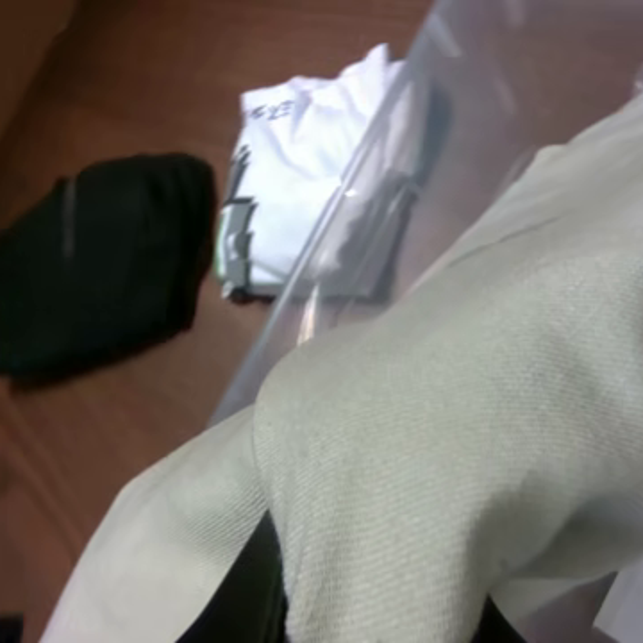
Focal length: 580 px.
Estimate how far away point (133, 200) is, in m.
0.480
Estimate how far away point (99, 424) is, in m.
0.496
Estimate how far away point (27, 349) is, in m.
0.504
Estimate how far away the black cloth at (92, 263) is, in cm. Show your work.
Real size ≈ 18.1 cm
Opposite edges: (83, 368), (102, 163)
Size in pixels = √((102 − 83)² + (368 − 163)²) = 206 px
Distance = focal length × real size ÷ size in pixels = 580 × 18.1 ÷ 206 = 51.0 cm
